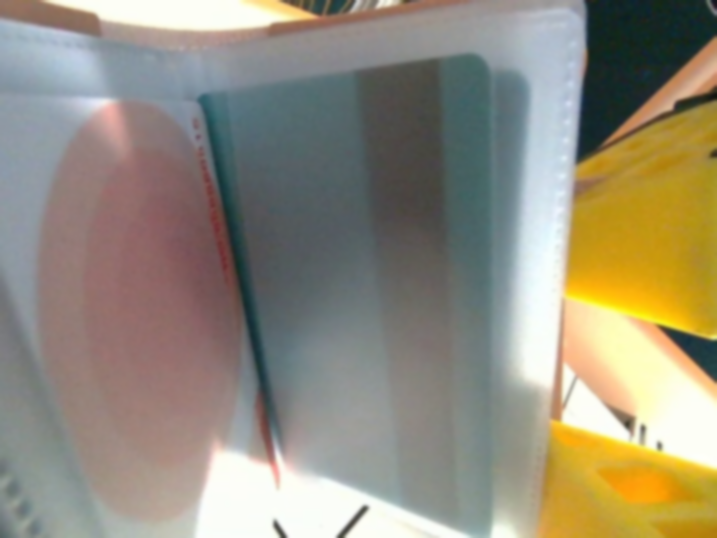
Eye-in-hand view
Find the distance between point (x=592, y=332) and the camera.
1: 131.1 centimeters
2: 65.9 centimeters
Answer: 2: 65.9 centimeters
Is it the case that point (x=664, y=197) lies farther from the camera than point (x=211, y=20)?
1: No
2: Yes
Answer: 1: No
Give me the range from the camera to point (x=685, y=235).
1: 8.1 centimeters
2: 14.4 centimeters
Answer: 1: 8.1 centimeters
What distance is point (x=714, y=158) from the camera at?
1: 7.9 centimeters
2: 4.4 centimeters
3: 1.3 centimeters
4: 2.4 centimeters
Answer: 1: 7.9 centimeters
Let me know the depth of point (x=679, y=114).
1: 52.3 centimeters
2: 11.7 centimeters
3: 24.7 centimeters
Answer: 2: 11.7 centimeters
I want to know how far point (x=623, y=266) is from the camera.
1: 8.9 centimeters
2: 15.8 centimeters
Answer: 1: 8.9 centimeters
